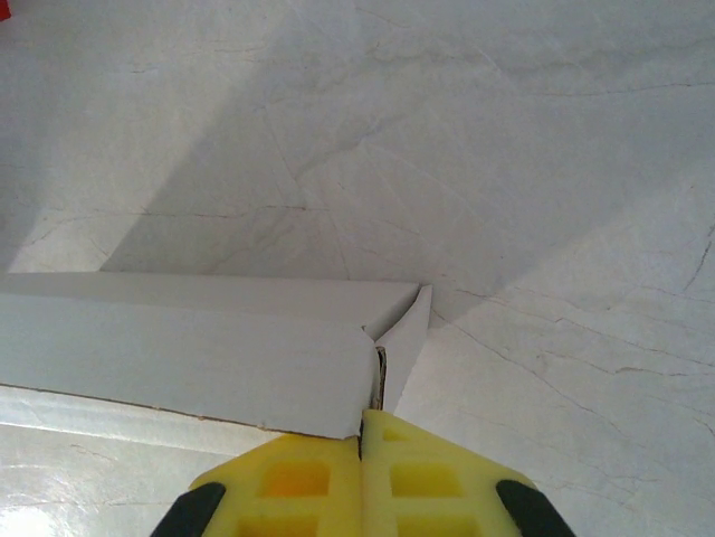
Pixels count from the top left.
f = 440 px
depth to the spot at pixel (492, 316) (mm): 214
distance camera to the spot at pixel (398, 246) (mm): 222
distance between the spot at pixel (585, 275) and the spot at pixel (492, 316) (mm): 46
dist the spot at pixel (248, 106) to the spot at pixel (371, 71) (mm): 68
